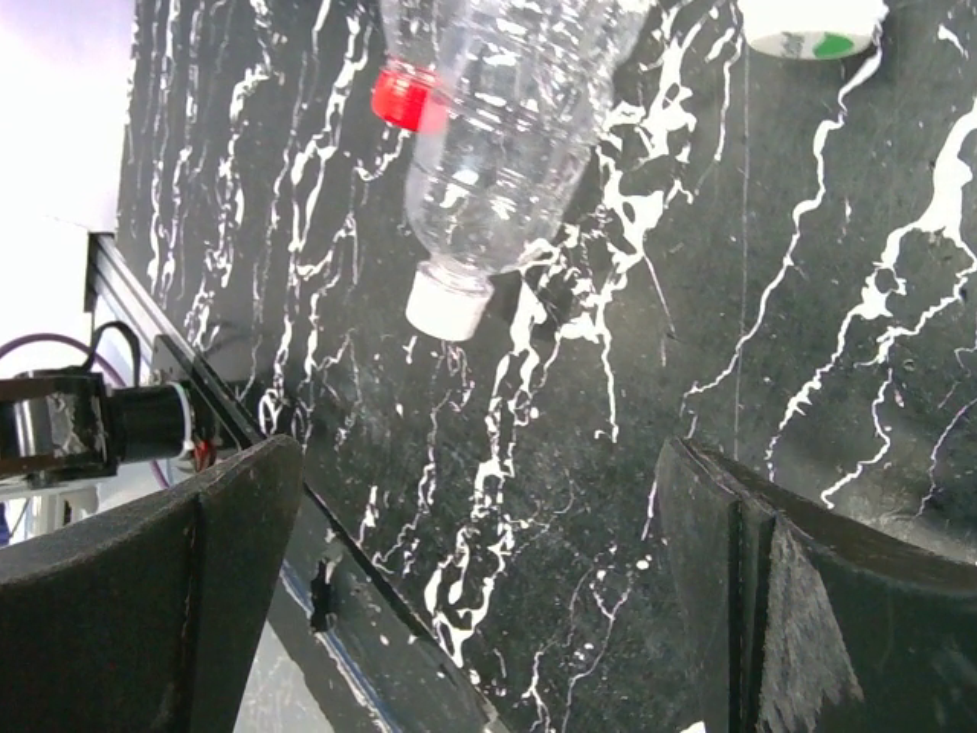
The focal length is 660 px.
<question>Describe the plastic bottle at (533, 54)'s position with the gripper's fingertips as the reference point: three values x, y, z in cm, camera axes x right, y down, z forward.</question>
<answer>(1.5, -13.1, 8.6)</answer>
